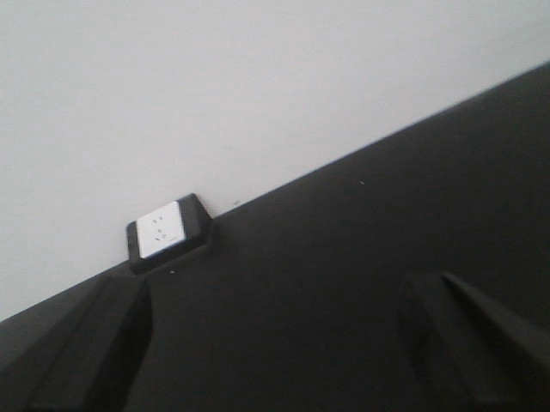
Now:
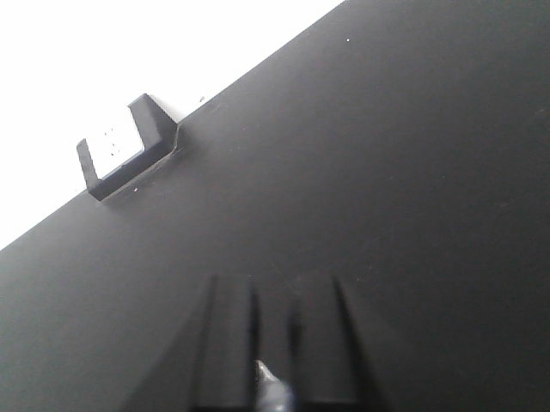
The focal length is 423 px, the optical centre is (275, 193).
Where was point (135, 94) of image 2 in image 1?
[184, 193]
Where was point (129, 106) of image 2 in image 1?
[177, 200]
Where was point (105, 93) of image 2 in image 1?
[160, 188]
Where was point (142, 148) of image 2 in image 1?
[184, 238]
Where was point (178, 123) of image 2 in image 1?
[213, 219]
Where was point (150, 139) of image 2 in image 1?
[192, 231]
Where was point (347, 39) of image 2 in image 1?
[361, 182]
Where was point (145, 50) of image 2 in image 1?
[201, 161]
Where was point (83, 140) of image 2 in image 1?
[134, 222]
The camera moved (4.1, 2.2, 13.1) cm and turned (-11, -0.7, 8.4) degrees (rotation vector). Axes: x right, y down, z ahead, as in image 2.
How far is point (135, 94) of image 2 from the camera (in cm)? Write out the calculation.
Same point in image 1: (184, 193)
Lens distortion: small
Without the rotation = (184, 193) rotated by (11, 0.7, -8.4) degrees = (183, 124)
Shift in x = 183 - 135 = 48 px
Pixels from centre = 183 - 275 = -92 px
Depth = (focal length * move right - pixels from centre * move ahead) / shift = (423 * 4.1 - (-92) * 13.1) / 48 = (1734.3 - (-1205.2)) / 48 = 2939.5 / 48 = 61.2 cm
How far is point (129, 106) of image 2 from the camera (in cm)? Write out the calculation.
Same point in image 1: (177, 200)
Lens distortion: small
Without the rotation = (177, 200) rotated by (11, 0.7, -8.4) degrees = (177, 133)
Shift in x = 177 - 129 = 48 px
Pixels from centre = 177 - 275 = -98 px
Depth = (focal length * move right - pixels from centre * move ahead) / shift = (423 * 4.1 - (-98) * 13.1) / 48 = (1734.3 - (-1283.8)) / 48 = 3018.1 / 48 = 62.9 cm
